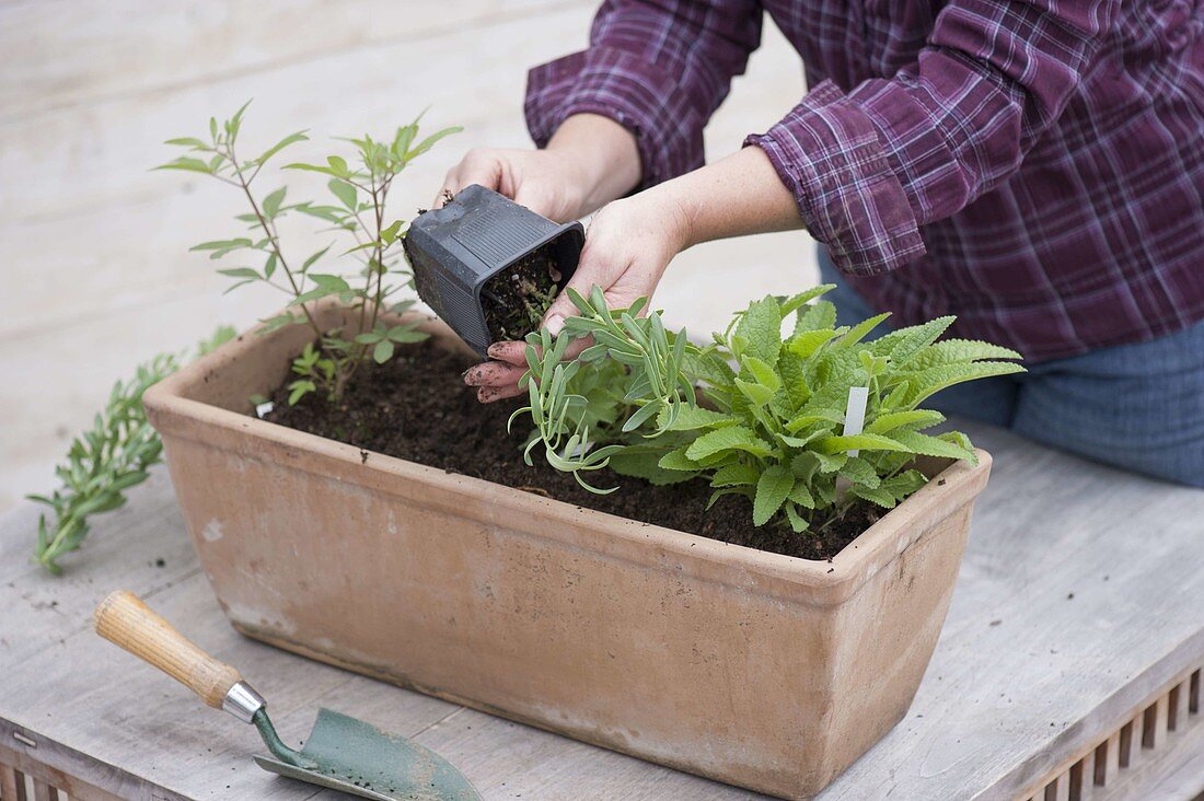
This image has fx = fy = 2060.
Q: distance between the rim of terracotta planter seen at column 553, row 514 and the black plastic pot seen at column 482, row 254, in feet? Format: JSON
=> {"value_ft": 0.5}
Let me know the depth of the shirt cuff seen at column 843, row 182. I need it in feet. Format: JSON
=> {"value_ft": 4.1}
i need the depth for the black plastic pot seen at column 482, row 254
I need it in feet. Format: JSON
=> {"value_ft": 3.8}
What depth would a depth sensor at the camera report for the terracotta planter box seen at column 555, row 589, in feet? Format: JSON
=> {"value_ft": 3.9}
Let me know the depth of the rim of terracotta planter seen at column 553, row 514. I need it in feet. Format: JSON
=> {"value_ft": 3.8}
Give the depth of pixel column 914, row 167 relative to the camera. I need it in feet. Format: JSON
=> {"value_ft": 4.2}
